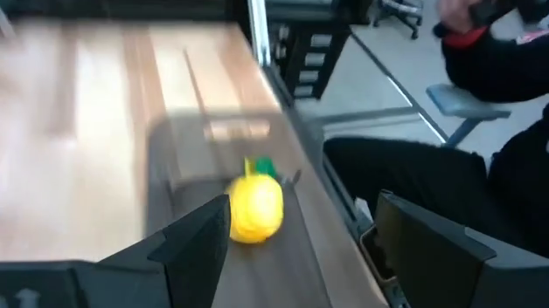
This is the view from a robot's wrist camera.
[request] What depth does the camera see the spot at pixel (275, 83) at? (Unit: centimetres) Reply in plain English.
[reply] Somewhere near 40.7 cm.
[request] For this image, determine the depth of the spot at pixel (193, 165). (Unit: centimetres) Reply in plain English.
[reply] Its depth is about 26.2 cm.
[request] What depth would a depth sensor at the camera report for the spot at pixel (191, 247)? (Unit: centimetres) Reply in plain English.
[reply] The camera is 6.9 cm from the spot at pixel (191, 247).
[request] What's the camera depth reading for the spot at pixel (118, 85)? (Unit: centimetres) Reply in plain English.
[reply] Approximately 34.1 cm.
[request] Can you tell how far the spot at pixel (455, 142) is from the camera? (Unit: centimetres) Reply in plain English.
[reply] Roughly 86.5 cm from the viewpoint.
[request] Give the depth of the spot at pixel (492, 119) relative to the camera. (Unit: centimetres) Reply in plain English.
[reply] It's about 69.5 cm away.
